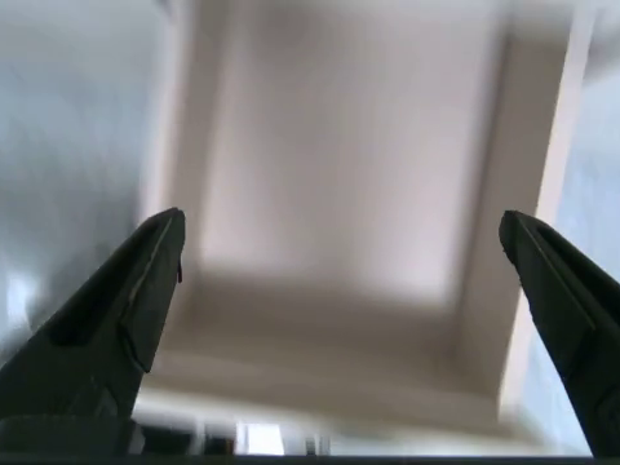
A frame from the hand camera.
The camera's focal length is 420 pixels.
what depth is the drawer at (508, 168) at The drawer at (508, 168) sits about 430 millimetres away.
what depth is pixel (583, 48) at Pixel (583, 48) sits about 354 millimetres away.
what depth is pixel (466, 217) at Pixel (466, 217) sits about 486 millimetres away.
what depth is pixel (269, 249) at Pixel (269, 249) sits about 500 millimetres away.
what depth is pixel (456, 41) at Pixel (456, 41) sits about 470 millimetres away.
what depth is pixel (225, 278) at Pixel (225, 278) sits about 507 millimetres away.
